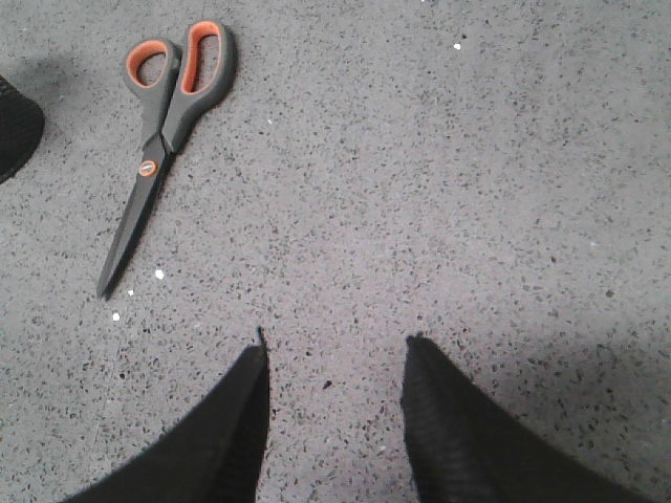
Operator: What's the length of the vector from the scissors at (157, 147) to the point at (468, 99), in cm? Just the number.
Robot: 18.5
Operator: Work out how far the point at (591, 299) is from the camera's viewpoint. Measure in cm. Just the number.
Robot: 22.9
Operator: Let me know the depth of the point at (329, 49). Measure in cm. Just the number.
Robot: 33.1
